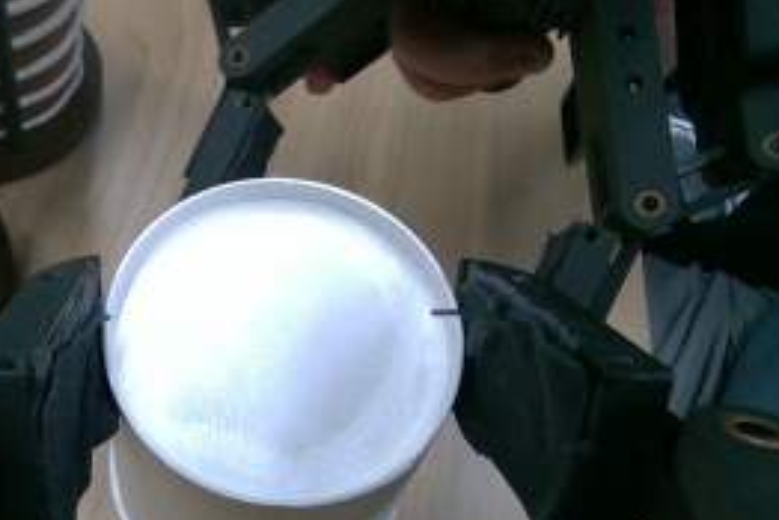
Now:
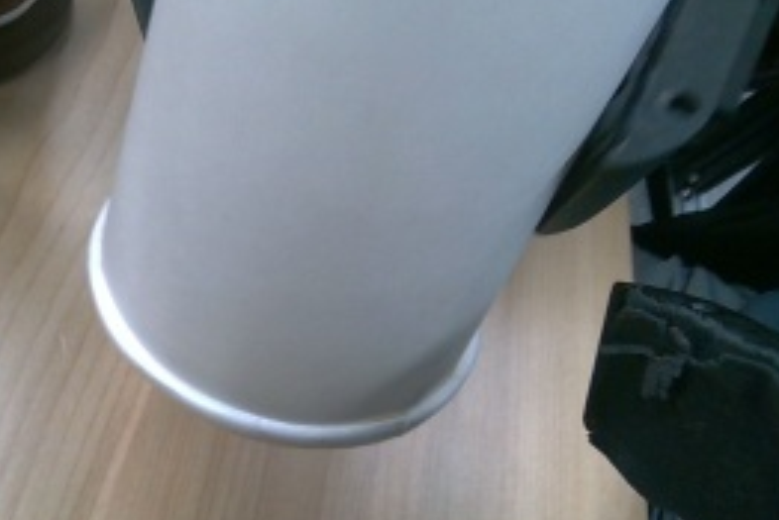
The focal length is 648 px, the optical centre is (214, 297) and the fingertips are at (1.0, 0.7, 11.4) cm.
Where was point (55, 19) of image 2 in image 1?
[87, 109]
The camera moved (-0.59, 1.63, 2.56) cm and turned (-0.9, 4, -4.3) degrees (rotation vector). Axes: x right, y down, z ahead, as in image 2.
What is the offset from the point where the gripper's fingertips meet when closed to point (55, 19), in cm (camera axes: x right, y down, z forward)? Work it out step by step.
In image 1: (87, 109)
Lens distortion: small
Corrected for the turn = (87, 109) rotated by (0.9, -4, 4.3) degrees = (54, 84)
Parallax in y = 84 - 19 = 65 px
Pixels from centre = 84 - 297 = -213 px
Depth = (focal length · move down - pixels from centre · move ahead) / parallax = (648 · 1.63 - (-213) · 2.56) / 65 = (1056.24 - (-545.28)) / 65 = 1601.52 / 65 = 24.6 cm
Right of the camera = (x - centre x) · depth / focal length = (55 - 214) · 24.6 / 648 = -6.0 cm
Down from the camera = (y - centre y) · depth / focal length = (19 - 297) · 24.6 / 648 = -10.6 cm
Offset = (right, down, depth) - fingertips = (-6.0, -10.6, 24.6) - (1.0, 0.7, 11.4) = (-7.0, -11.3, 13.2) cm
Is that point where the fingertips would close? no
